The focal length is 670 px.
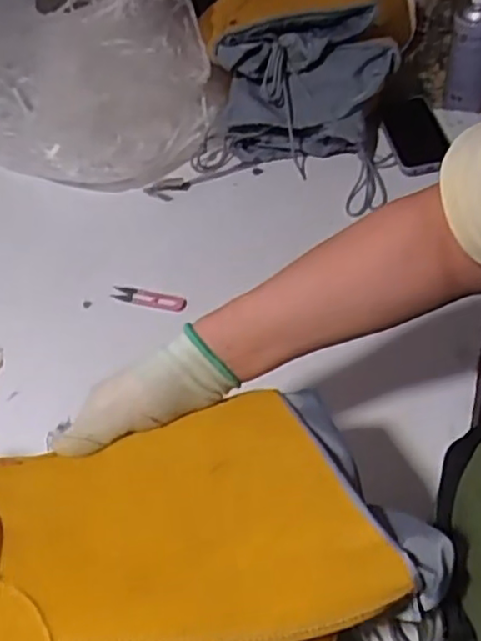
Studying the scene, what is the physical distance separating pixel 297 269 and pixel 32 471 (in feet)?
0.75

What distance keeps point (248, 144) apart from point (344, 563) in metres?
0.74

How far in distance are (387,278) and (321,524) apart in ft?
0.58

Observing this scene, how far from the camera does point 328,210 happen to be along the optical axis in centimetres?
96.2

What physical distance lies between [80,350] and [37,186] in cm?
31.6

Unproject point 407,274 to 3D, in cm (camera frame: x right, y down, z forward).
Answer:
(11.4, -3.1, 45.9)

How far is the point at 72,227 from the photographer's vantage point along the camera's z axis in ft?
3.23

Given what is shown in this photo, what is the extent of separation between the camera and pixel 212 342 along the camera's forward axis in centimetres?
48.2

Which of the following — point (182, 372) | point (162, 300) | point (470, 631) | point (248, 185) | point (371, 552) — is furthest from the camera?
point (248, 185)

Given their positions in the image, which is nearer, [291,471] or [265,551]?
[265,551]

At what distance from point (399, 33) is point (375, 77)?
0.950ft

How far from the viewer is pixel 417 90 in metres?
1.20

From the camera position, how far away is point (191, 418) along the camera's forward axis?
1.586 ft

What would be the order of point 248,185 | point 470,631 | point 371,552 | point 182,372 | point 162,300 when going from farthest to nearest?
point 248,185
point 162,300
point 182,372
point 470,631
point 371,552

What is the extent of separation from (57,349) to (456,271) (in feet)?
1.75

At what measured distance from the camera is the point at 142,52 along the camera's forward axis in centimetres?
92.2

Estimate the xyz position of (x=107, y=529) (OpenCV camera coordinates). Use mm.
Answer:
(-78, 124, 387)

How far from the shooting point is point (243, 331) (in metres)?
0.48

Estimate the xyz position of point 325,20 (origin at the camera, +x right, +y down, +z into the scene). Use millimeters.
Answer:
(112, -393, 917)

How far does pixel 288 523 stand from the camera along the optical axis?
1.241 ft

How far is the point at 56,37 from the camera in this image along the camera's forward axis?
94.1 centimetres

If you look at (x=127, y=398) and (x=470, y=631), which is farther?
(x=127, y=398)

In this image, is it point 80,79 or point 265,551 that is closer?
point 265,551
